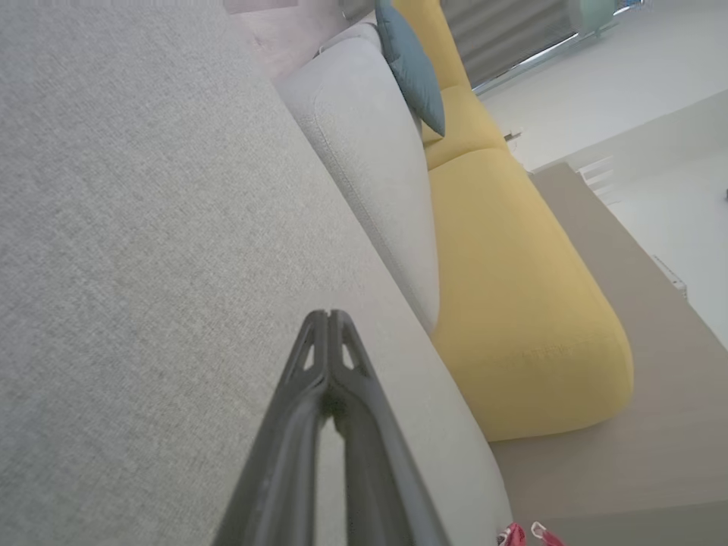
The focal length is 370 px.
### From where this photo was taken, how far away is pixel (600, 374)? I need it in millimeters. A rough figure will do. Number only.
761

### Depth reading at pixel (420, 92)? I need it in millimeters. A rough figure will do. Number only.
1613

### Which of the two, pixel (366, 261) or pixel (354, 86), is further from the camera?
pixel (354, 86)

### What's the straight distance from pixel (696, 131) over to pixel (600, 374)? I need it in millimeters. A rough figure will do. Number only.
1614

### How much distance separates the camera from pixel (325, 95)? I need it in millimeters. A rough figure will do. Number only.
649

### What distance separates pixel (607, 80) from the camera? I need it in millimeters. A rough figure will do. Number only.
2273

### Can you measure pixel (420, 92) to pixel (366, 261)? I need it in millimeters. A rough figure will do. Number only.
1428

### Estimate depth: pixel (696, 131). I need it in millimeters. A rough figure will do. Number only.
1733

